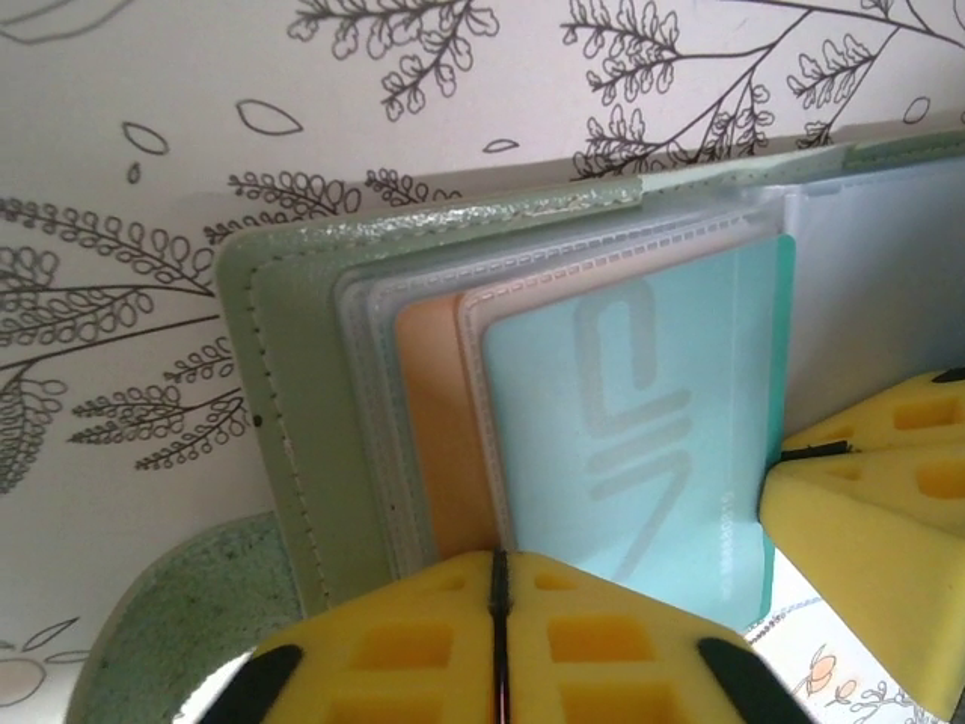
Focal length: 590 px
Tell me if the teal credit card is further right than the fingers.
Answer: yep
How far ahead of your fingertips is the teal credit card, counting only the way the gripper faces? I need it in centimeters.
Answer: around 1.2 centimetres
